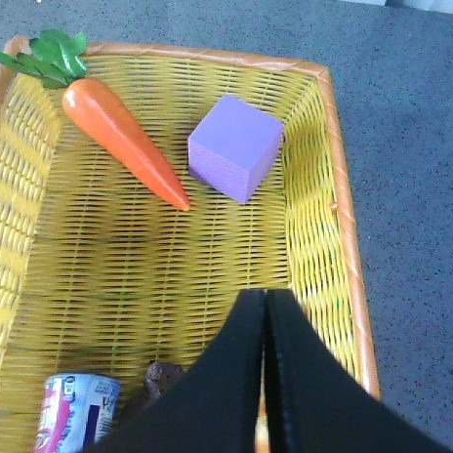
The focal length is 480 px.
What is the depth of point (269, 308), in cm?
10.0
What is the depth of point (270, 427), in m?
0.092
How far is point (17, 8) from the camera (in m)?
0.532
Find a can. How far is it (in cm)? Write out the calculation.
Location: (78, 414)
Endpoints: (43, 409), (111, 421)
Size in the image = sqrt((111 - 43)^2 + (421 - 409)^2) = 69 px
True size ≈ 4.2 cm
Depth = focal length * true size / size in the image = 480 * 4.2 / 69 = 29.2 cm
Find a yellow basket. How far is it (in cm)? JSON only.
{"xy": [15, 267], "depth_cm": 36.9}
